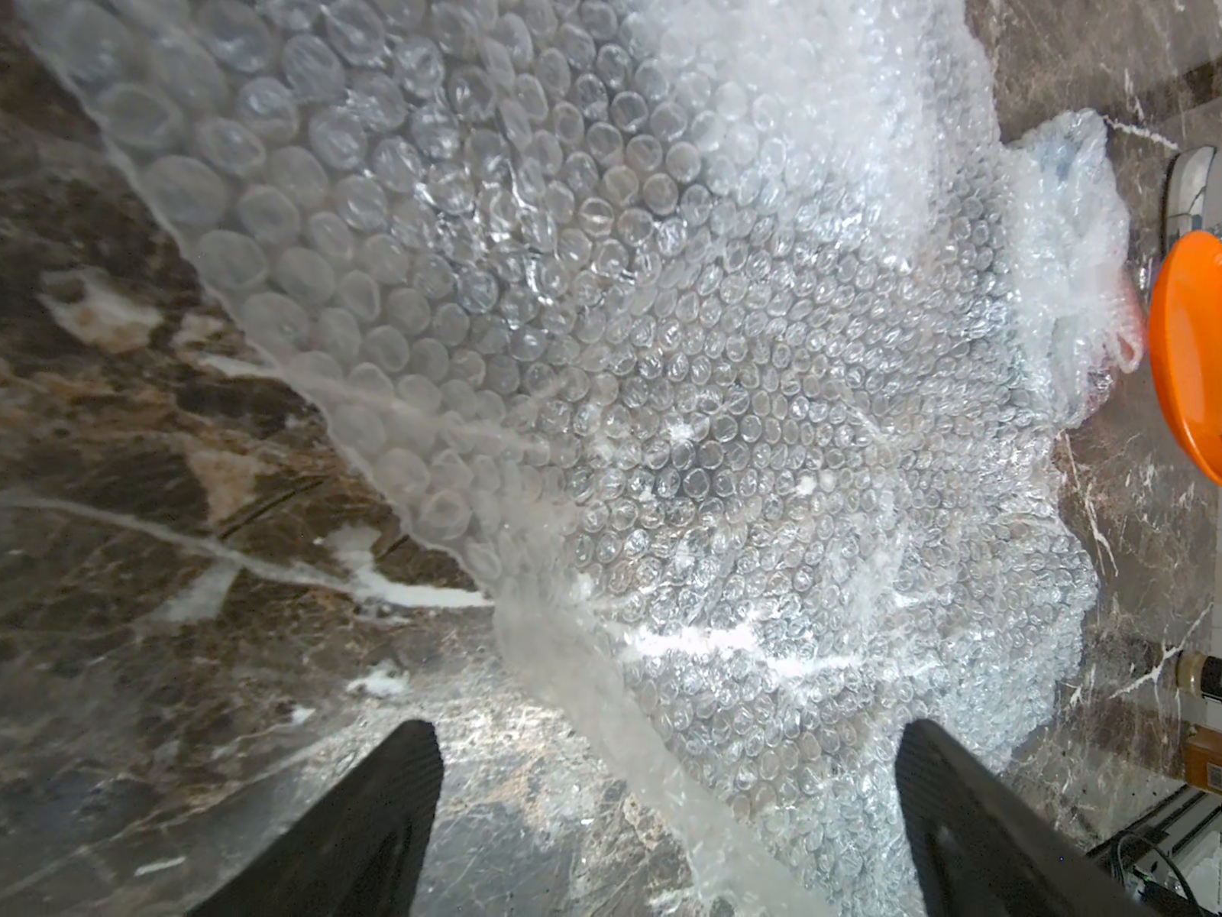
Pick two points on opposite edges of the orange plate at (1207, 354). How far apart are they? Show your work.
Real span ≈ 15.7 cm
Edge pixels: (1195, 231), (1220, 485)
Span in pixels = √((1220 − 1195)² + (485 − 231)²) = 255 px
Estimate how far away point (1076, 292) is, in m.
0.27
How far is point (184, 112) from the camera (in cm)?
10.6
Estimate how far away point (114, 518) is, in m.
0.10
